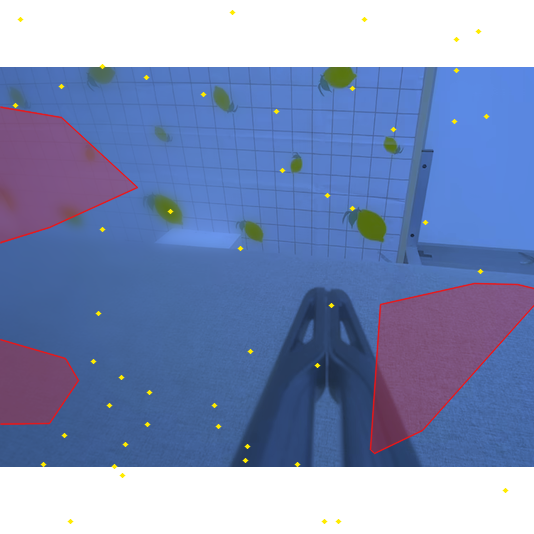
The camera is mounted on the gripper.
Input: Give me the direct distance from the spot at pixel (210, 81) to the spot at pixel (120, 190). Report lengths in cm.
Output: ~43.6 cm
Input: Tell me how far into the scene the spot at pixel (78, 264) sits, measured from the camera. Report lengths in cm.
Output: ~47.9 cm
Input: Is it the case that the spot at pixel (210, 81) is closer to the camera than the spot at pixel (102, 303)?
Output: No
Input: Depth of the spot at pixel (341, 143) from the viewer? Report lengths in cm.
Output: ~83.8 cm
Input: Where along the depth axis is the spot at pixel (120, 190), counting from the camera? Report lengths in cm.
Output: ~109.5 cm
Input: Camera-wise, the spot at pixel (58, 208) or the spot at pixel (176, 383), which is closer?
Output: The spot at pixel (176, 383)
